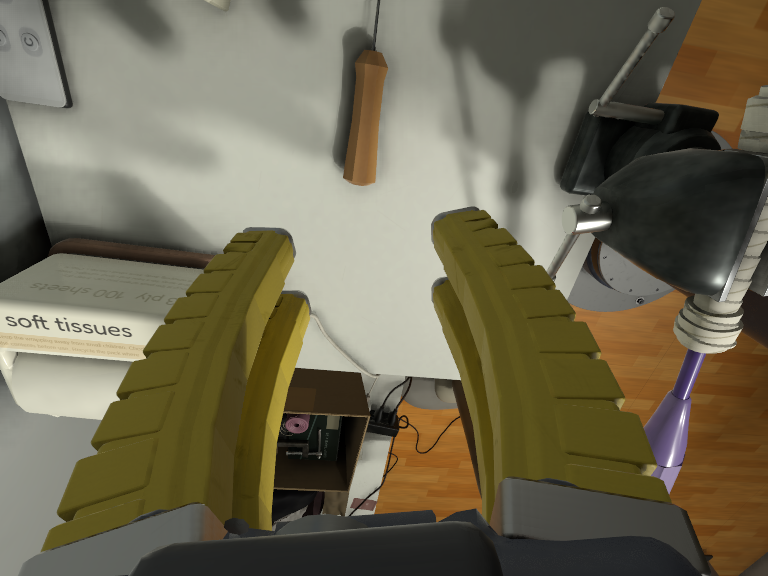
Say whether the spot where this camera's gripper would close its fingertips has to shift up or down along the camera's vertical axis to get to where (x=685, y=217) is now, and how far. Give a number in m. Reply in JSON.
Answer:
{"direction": "up", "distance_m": 0.022}

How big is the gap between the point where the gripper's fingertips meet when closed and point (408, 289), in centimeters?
15.3

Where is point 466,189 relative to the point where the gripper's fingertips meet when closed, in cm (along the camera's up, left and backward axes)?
(6.4, -6.6, -11.2)

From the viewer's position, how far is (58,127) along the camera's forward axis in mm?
227

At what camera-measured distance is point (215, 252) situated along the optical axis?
27.3cm

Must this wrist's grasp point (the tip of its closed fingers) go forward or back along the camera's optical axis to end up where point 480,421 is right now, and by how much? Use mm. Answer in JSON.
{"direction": "back", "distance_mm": 47}

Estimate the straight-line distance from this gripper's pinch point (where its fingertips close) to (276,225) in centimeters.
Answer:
14.4

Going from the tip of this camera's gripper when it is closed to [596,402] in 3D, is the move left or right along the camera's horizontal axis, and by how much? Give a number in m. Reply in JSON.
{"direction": "right", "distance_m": 0.046}

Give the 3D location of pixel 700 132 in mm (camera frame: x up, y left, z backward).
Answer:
(86, -175, -200)

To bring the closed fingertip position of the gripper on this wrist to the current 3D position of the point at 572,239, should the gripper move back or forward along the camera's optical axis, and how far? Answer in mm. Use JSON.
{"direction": "forward", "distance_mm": 40}

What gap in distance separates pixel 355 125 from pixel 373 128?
0.01 m

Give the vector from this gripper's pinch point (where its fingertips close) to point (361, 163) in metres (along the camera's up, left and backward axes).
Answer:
(0.072, 0.007, -0.081)

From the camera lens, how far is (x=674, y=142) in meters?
0.20

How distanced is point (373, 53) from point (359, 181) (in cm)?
7.0

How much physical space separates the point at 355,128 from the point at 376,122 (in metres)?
0.01

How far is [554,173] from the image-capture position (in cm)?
25.7

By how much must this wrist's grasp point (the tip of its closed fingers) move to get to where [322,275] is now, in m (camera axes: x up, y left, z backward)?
(0.004, 0.042, -0.140)

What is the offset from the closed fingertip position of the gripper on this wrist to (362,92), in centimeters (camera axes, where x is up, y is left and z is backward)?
(10.8, 0.6, -6.4)

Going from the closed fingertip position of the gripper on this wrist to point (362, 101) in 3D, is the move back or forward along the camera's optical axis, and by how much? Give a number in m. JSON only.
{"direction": "forward", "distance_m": 0.066}

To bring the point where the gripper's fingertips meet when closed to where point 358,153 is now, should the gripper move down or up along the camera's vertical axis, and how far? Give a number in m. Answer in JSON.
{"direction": "up", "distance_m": 0.078}
